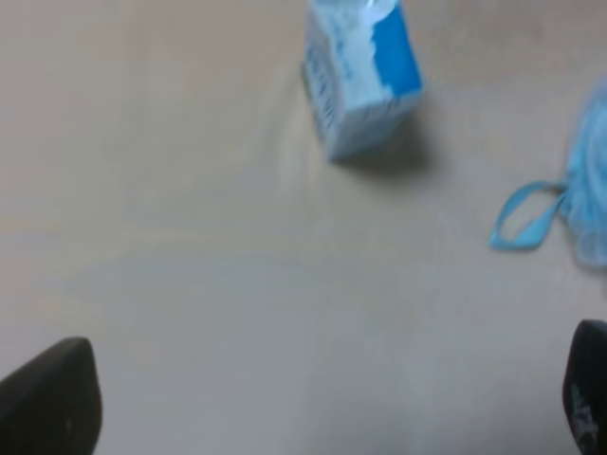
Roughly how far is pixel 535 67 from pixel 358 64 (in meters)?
0.178

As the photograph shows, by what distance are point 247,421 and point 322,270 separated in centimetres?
10.6

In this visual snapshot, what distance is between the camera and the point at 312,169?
382 millimetres

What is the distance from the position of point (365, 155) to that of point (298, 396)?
163mm

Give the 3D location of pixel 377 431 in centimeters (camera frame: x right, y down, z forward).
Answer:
(4.3, 12.7, 36.6)

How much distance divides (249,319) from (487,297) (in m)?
0.155

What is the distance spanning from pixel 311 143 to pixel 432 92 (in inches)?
3.54

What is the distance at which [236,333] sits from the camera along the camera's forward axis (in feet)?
1.211

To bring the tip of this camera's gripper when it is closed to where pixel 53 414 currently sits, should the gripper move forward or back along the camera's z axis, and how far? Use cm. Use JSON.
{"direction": "back", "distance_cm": 2.0}

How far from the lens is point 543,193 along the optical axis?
15.10 inches

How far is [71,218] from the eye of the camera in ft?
1.222

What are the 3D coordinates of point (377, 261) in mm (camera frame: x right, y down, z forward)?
(45, 20, 378)

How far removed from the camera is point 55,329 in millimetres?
364

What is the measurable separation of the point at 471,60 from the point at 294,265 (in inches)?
7.30

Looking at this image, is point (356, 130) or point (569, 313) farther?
point (569, 313)

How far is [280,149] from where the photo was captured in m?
0.383

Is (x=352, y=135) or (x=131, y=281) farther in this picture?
(x=131, y=281)

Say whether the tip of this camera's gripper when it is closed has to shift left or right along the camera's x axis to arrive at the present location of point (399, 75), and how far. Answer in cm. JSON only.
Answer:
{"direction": "right", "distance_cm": 4.0}

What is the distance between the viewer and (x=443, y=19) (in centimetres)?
39.8

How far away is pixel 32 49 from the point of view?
1.258 ft

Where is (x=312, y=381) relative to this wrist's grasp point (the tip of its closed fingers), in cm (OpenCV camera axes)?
(-0.1, 6.6, 24.4)

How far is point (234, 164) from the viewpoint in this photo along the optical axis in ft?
1.249

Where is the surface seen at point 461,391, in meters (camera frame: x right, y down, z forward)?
(0.098, 0.103, 0.371)

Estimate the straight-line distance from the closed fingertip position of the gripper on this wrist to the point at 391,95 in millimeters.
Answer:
183
